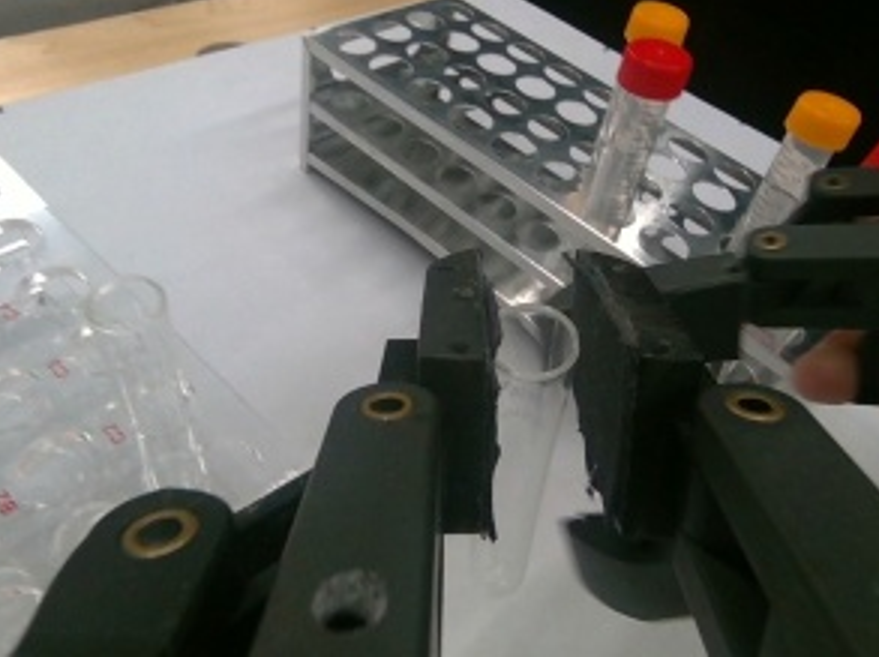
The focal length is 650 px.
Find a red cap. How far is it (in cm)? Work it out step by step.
Pixel: (655, 76)
Edges: (619, 69), (691, 69)
Size in the image = 691 - 619 = 72 px
Actual size ≈ 2.1 cm
Depth = focal length × actual size / size in the image = 650 × 2.1 / 72 = 19.0 cm
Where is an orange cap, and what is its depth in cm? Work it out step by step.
Pixel: (820, 121)
Edges: (794, 105), (853, 134)
Size in the image = √((853 - 794)² + (134 - 105)²) = 66 px
Actual size ≈ 2.1 cm
Depth = focal length × actual size / size in the image = 650 × 2.1 / 66 = 20.7 cm
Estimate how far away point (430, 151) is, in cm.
29.3
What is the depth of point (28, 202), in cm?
19.2
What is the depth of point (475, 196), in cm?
27.8
